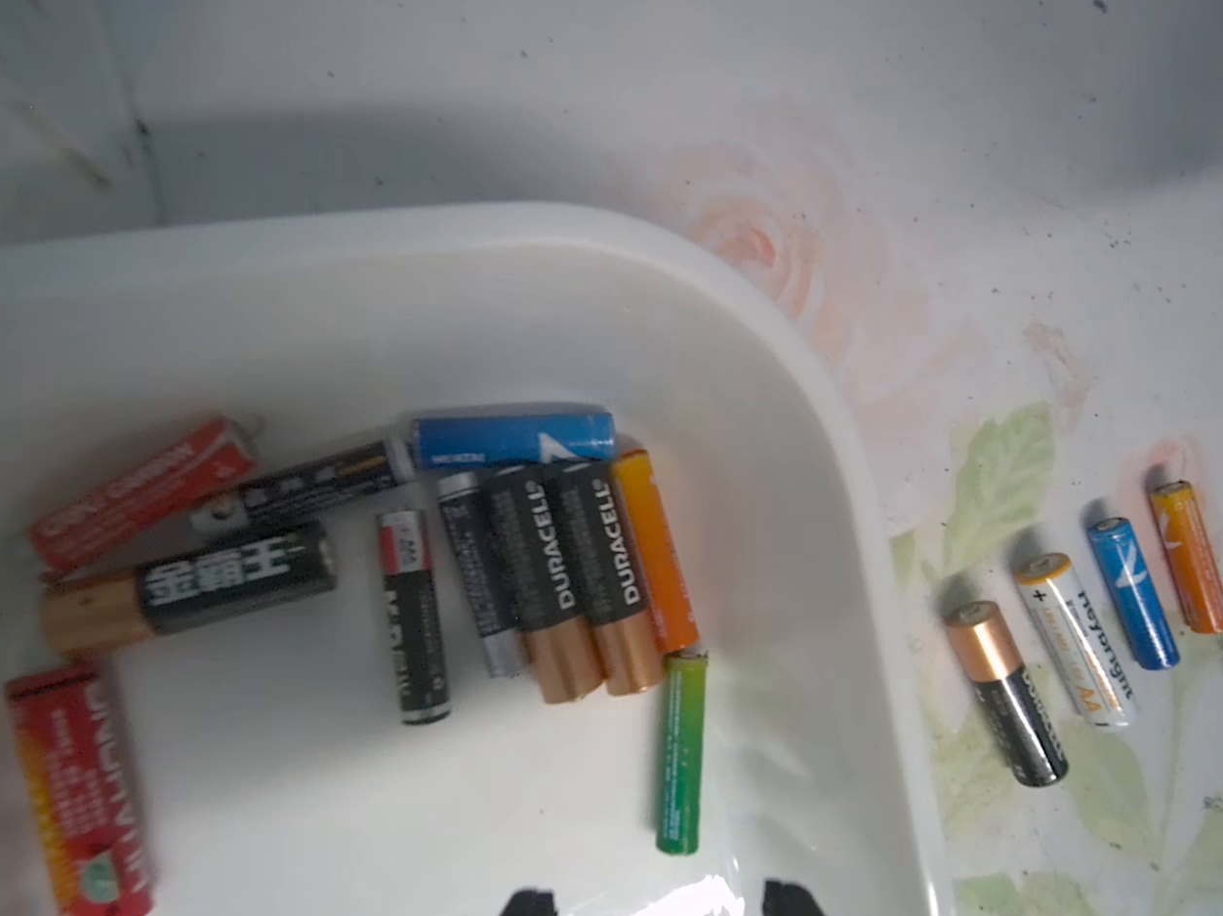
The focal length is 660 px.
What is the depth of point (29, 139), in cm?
12.5
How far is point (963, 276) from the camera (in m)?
0.179
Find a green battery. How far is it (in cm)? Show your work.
Pixel: (681, 766)
Endpoints: (676, 853), (686, 650)
Span in the image = √((686 - 676)² + (853 - 650)²) = 203 px
Physical span ≈ 4.4 cm
Depth = focal length · physical span / span in the image = 660 · 4.4 / 203 = 14.3 cm
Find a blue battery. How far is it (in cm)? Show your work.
Pixel: (1111, 535)
Endpoints: (1106, 520), (1160, 669)
Span in the image = √((1160 - 1106)² + (669 - 520)²) = 158 px
Physical span ≈ 4.3 cm
Depth = focal length · physical span / span in the image = 660 · 4.3 / 158 = 18.0 cm
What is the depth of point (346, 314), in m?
0.099
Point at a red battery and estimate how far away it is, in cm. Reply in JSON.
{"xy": [63, 709], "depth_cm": 11.9}
